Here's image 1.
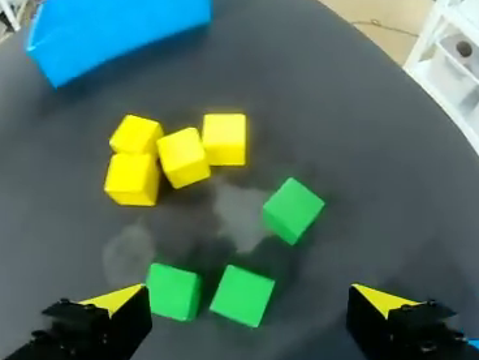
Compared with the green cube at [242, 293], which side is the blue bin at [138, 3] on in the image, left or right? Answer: left
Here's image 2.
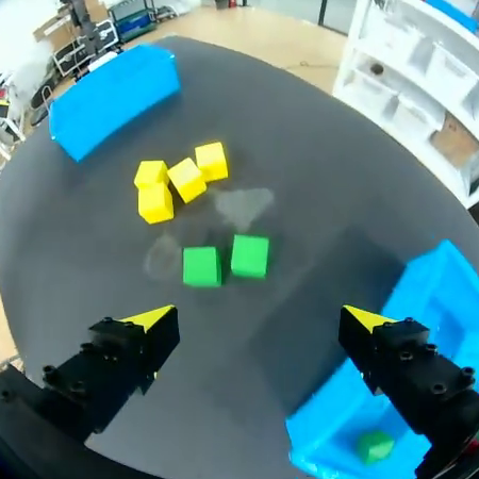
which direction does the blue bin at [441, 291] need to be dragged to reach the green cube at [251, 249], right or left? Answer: left
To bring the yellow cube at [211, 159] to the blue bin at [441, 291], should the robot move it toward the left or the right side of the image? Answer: right
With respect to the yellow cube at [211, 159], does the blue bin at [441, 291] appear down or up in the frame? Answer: down
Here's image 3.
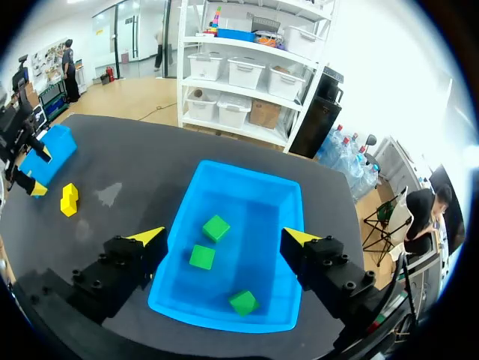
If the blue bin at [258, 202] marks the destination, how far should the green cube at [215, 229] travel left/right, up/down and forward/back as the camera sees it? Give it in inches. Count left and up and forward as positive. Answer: (-3.0, 1.2, 2.4)
